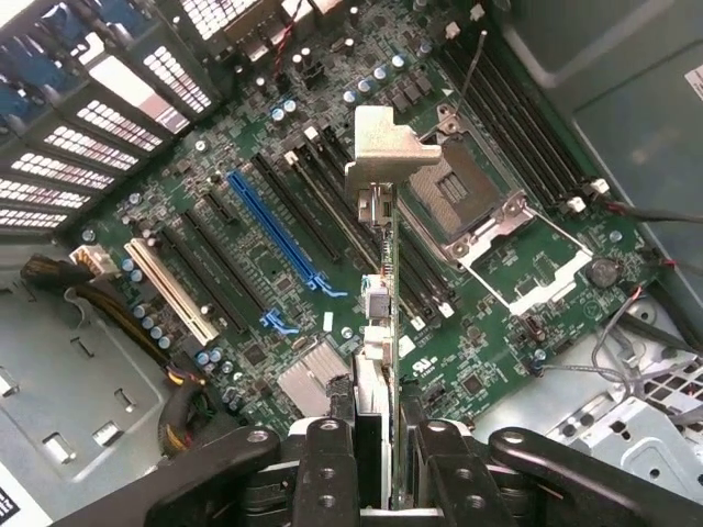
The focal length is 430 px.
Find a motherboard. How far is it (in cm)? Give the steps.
Position in the image: (243, 251)
Opposite edges: (232, 72), (500, 397)
Size in pixels = √((500 - 232)² + (397 - 72)²) = 421 px
Real size ≈ 29.7 cm
Distance from the camera = focal length · real size / size in pixels = 430 · 29.7 / 421 = 30.3 cm
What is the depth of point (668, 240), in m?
0.294
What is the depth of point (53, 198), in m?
0.252
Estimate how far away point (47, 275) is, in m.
0.234
